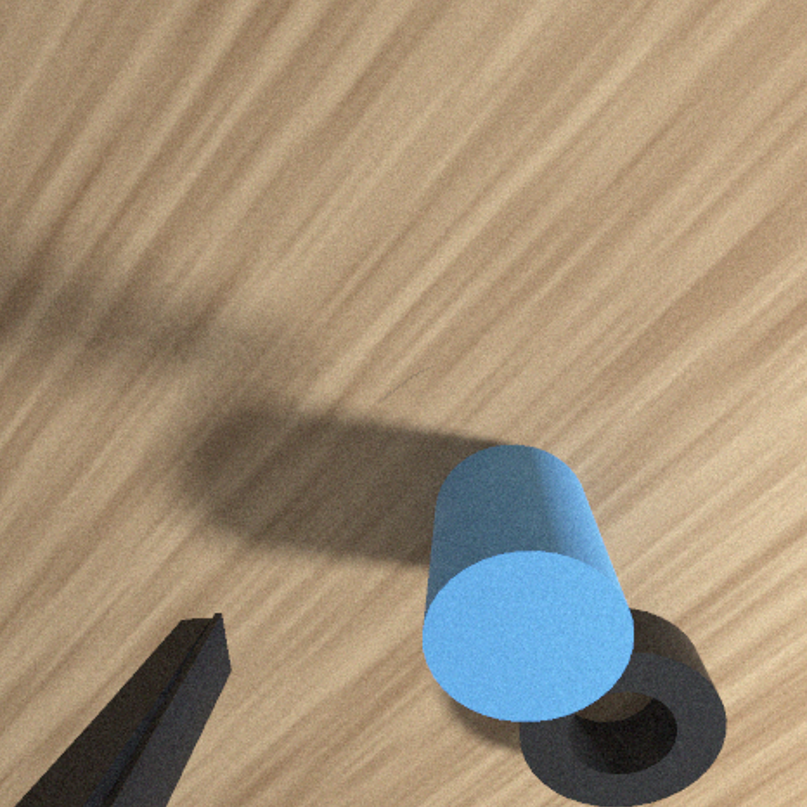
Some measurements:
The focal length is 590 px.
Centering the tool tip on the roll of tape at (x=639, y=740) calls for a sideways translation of 46 mm right.
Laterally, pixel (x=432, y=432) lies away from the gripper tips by 18 mm left.
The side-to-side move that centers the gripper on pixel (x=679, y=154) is 41 mm right.
